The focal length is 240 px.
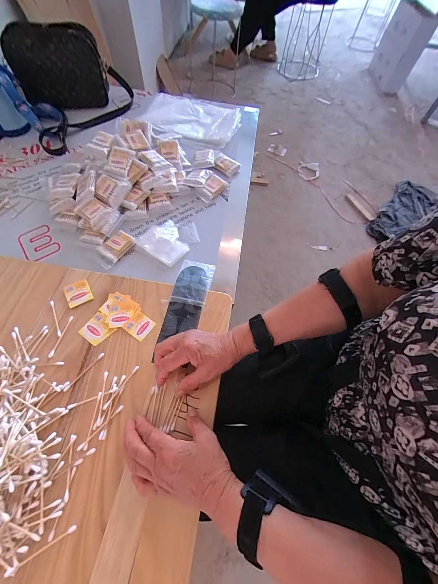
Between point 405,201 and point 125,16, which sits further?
point 405,201

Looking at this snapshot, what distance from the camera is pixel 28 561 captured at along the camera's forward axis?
268 millimetres

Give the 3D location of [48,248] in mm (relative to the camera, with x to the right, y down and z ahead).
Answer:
(-385, -98, 546)

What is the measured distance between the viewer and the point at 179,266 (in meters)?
0.536

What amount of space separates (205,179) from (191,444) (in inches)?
23.44

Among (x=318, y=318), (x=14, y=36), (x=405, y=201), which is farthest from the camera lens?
(x=405, y=201)

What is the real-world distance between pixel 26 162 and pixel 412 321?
91.3 cm

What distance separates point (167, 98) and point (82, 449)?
101.1 cm

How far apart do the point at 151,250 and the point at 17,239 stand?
307 mm

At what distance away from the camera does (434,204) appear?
51.92 inches

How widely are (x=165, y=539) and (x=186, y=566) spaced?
3.4 cm

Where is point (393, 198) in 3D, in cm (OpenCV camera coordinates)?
(98.3, -52.8, 135.5)

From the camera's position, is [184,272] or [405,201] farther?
[405,201]

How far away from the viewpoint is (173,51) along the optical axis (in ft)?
6.233

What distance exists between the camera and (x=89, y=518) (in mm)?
291

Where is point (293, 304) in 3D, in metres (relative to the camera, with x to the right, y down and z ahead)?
(0.100, 0.017, 0.326)

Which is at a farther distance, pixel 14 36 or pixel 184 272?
pixel 14 36

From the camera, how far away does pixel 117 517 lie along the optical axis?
0.293 meters

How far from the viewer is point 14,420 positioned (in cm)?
31.8

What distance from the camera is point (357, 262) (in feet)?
0.957

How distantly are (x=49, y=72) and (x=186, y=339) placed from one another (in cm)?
92.1

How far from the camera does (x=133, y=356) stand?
0.389 m

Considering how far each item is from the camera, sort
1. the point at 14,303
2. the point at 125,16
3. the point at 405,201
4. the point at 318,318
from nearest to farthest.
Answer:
the point at 318,318 → the point at 14,303 → the point at 125,16 → the point at 405,201
